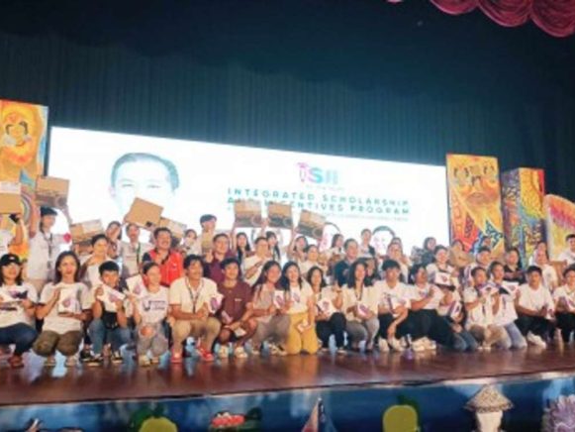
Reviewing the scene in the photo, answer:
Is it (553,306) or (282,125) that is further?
(282,125)

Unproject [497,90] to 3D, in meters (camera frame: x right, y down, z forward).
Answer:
(2.69, -1.60, 6.87)

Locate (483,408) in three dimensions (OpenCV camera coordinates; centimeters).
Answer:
(87, 85, 237)

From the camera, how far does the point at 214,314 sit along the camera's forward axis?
11.0 ft

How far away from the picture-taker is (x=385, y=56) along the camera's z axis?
625 cm

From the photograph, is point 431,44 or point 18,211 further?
point 431,44

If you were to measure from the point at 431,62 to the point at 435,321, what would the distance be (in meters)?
3.69

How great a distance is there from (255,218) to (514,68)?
453 centimetres

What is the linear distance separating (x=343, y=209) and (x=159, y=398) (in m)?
3.87

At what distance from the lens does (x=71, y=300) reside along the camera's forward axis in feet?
10.1

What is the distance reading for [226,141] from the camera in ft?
18.4

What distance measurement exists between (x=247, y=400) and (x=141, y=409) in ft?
1.36

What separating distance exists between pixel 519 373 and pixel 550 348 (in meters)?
1.51

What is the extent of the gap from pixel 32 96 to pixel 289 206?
106 inches

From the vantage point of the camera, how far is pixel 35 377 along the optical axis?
2602 mm

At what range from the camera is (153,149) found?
17.0 feet

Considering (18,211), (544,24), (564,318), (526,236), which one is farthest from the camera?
(526,236)

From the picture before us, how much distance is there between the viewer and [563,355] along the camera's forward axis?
3.38 m

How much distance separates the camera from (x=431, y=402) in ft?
7.93

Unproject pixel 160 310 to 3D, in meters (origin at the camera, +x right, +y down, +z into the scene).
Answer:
(-0.75, 0.56, 3.22)

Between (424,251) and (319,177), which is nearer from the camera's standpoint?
(424,251)

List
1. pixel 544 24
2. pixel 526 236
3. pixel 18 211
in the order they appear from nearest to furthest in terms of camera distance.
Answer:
1. pixel 18 211
2. pixel 544 24
3. pixel 526 236

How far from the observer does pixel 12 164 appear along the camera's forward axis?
4.69 meters
